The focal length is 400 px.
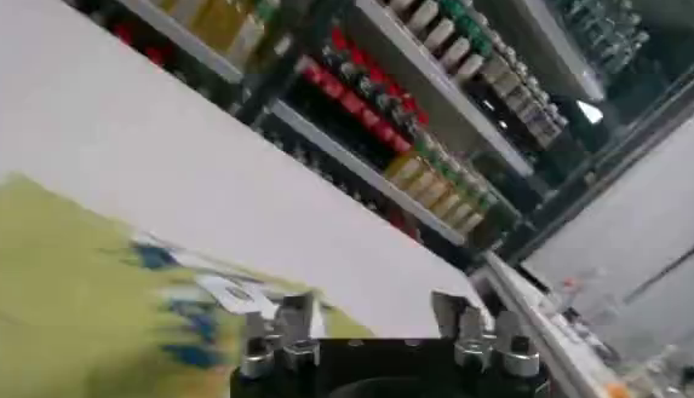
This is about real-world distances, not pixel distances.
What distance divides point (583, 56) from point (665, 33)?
363 millimetres

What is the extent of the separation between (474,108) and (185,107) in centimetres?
96.0

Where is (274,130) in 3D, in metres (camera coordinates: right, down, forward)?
(-0.237, -0.226, 1.318)

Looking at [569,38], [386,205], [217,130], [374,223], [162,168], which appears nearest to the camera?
[162,168]

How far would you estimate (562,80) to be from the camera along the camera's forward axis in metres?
1.441

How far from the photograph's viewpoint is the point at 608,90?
1388mm

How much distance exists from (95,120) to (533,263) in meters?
2.668

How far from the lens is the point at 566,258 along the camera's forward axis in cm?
247.0

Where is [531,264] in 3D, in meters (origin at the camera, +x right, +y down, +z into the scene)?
(1.192, 0.424, 2.554)

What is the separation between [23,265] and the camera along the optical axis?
8.10 inches

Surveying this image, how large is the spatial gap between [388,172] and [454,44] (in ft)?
1.417

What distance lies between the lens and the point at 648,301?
90.11 inches

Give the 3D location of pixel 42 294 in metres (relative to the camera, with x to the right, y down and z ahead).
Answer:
(-0.153, 0.048, 0.202)

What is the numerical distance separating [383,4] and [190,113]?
0.753 metres

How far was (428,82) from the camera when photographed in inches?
58.63

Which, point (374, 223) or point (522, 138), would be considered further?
point (522, 138)

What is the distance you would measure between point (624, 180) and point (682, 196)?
284mm

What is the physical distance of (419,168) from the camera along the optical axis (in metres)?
1.311

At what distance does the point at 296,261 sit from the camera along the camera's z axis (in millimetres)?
411

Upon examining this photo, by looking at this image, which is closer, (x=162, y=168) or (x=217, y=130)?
(x=162, y=168)

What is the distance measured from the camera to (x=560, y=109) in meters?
1.539

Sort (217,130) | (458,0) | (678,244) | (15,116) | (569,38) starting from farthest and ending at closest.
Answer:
(678,244) > (569,38) > (458,0) > (217,130) > (15,116)

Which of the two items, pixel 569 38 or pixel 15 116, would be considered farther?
pixel 569 38
